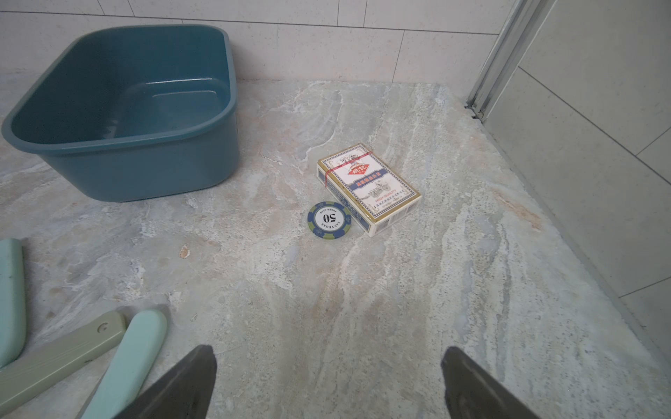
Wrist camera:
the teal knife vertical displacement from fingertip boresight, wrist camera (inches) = down 1.9
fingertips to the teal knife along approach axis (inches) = 1.1
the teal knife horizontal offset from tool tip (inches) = left 4.8
